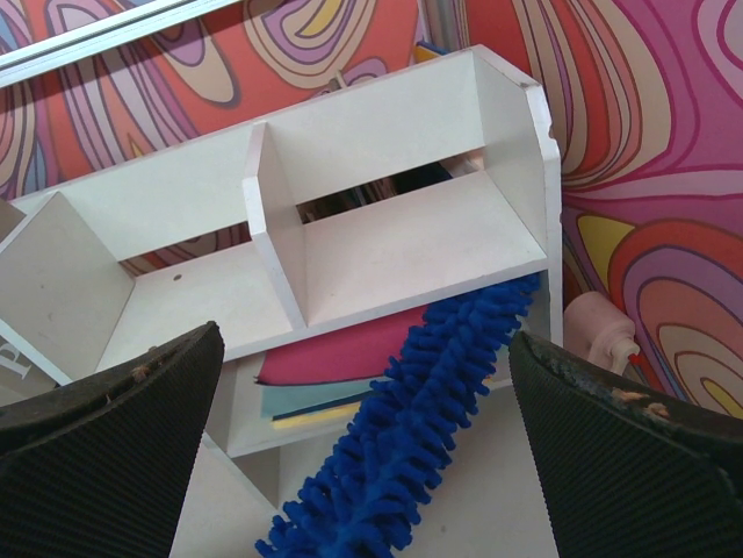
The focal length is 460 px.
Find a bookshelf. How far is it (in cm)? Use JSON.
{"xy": [466, 233], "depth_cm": 37.4}
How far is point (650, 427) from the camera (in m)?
0.08
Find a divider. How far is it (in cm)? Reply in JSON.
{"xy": [274, 223], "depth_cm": 31.3}
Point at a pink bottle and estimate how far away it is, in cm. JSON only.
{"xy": [599, 334], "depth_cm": 49.5}
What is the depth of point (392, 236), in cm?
39.9
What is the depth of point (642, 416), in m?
0.08
